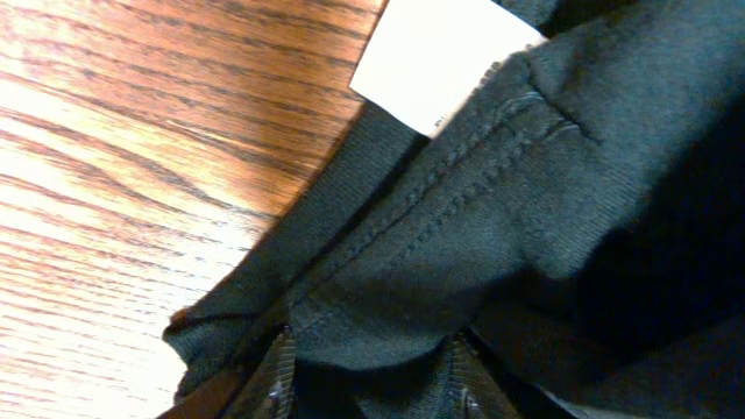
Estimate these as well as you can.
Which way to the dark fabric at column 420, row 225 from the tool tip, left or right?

Right

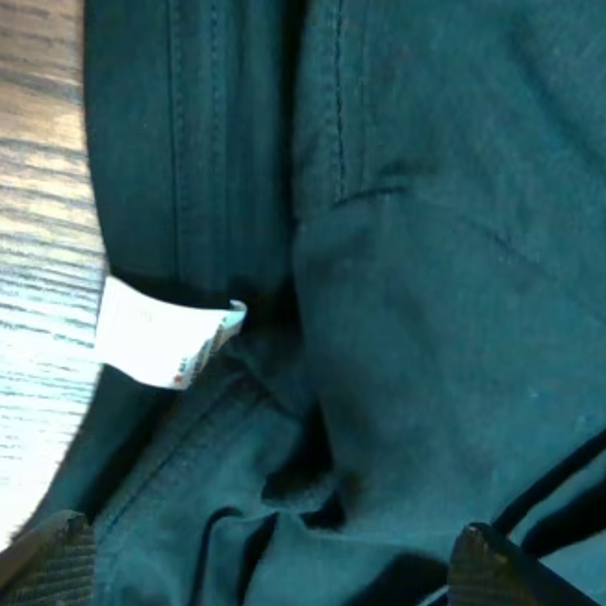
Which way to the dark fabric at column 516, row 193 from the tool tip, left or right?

Right

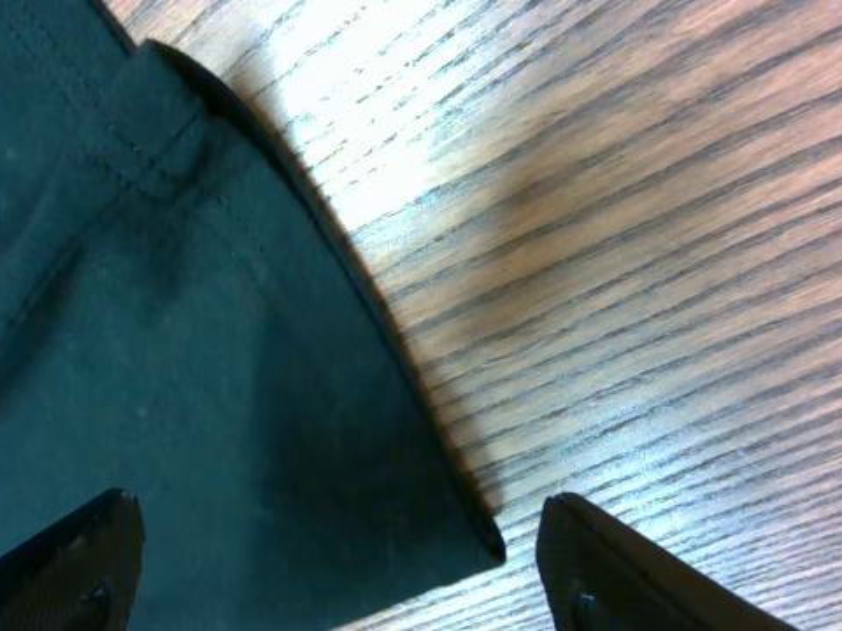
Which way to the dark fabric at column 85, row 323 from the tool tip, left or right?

Left

